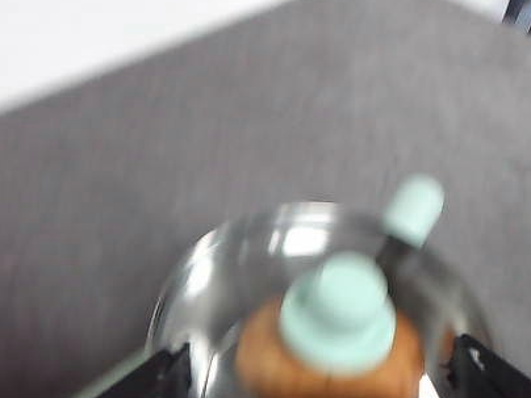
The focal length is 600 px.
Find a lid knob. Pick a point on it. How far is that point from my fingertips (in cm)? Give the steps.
Where the fingertips would meet: pixel (327, 357), depth ≈ 12.3 cm
Lid knob: pixel (338, 311), depth ≈ 23.0 cm
Forward = object depth - fingertip depth = 23.0 - 12.3 = 10.7 cm
Right of the fingertips ≈ 0.5 cm
Down from the fingertips ≈ 0.8 cm
Total distance = √(forward² + right² + down²) = √(10.7² + 0.5² + 0.8²) = 10.7 cm
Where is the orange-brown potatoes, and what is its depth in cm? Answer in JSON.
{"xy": [325, 380], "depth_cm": 25.3}
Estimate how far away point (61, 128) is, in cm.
53.8
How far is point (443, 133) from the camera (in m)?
0.624
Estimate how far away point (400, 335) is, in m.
0.278
